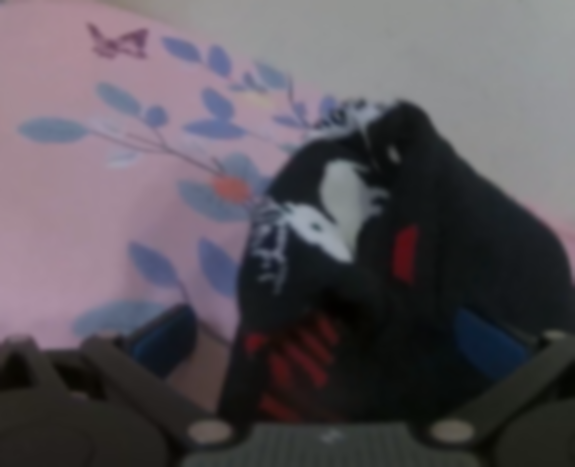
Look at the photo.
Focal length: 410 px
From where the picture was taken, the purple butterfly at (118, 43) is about 30.6 cm away.
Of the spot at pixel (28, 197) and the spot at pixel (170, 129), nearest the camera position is the spot at pixel (28, 197).
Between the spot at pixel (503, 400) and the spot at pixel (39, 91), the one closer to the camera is the spot at pixel (503, 400).
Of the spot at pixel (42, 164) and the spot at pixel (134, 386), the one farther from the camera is the spot at pixel (42, 164).
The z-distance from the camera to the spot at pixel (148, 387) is 7.5 cm.
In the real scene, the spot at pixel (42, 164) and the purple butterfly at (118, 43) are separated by 18.9 cm, point to point.
